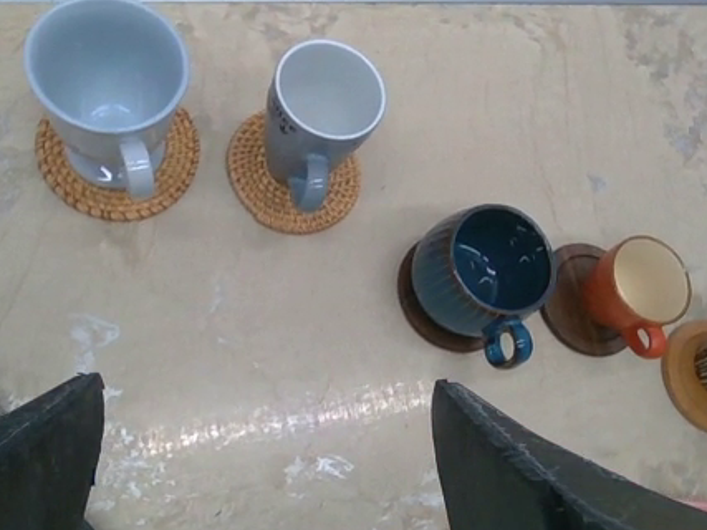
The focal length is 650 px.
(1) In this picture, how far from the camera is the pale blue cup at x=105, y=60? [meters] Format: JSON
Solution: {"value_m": 0.38}
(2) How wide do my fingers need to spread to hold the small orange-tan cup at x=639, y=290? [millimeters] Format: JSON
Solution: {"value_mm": 64}
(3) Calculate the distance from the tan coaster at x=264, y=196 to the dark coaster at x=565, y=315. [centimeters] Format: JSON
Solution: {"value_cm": 24}
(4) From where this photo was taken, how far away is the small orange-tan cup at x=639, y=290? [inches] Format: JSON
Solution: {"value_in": 17}
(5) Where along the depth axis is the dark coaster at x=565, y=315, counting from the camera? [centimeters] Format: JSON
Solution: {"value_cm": 48}
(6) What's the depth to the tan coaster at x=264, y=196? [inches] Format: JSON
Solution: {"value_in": 18}
